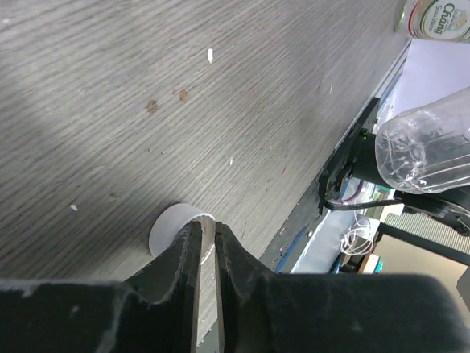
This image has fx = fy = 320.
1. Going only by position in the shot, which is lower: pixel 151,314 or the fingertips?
Pixel 151,314
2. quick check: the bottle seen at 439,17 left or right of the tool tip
Right
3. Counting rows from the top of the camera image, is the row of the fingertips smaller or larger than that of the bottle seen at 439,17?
Larger
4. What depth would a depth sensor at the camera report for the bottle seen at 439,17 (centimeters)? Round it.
About 38 centimeters
